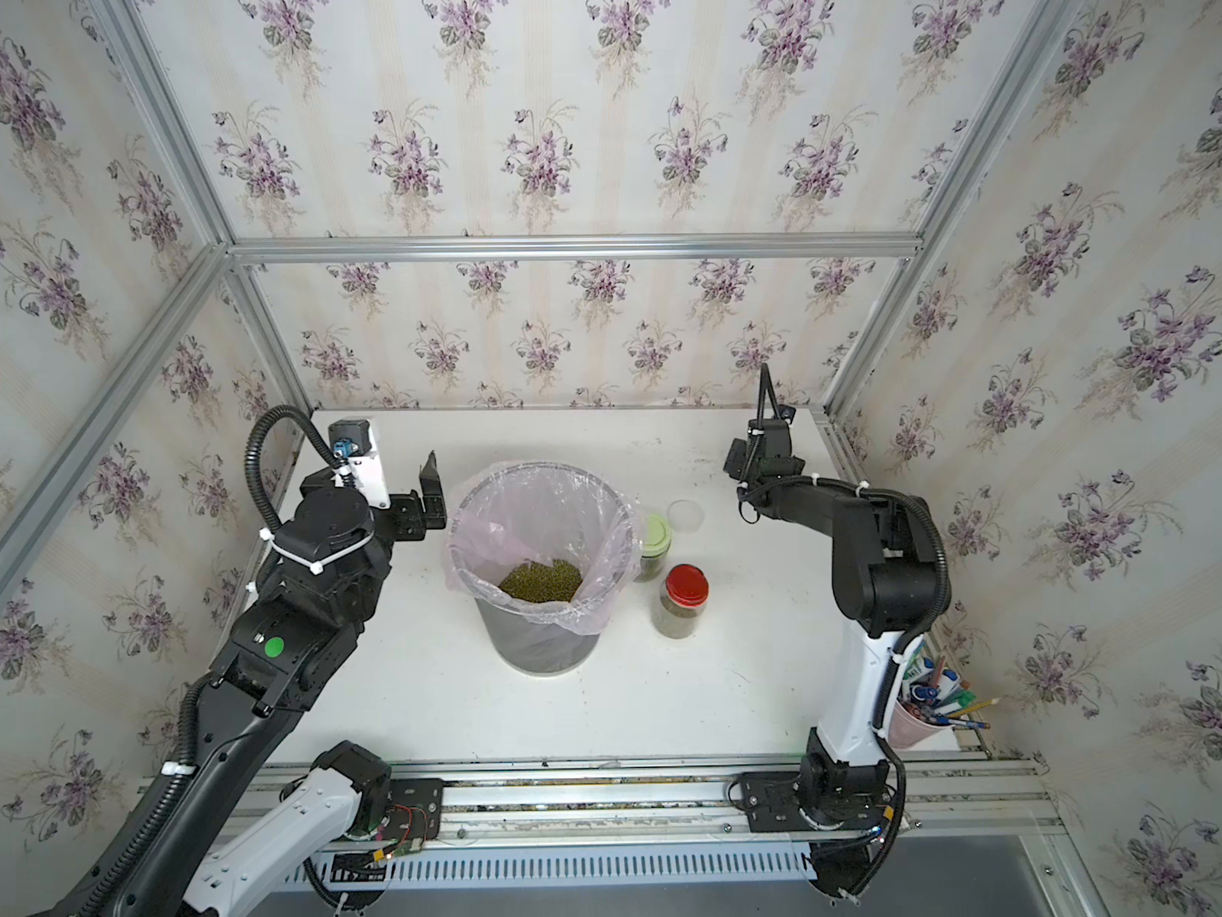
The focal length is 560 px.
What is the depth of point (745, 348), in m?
1.18
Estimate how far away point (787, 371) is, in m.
1.22
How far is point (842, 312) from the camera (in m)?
1.11
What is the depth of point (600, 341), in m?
1.16
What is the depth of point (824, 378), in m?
1.24
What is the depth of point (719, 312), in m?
1.11
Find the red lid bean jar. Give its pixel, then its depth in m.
(686, 584), 0.826 m
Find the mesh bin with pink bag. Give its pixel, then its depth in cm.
(559, 565), 94.3 cm
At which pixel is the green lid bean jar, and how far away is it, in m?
(659, 533), 0.913 m
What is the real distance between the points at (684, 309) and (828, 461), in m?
0.43
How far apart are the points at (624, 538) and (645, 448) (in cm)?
48.8
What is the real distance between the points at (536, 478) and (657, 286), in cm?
51.1
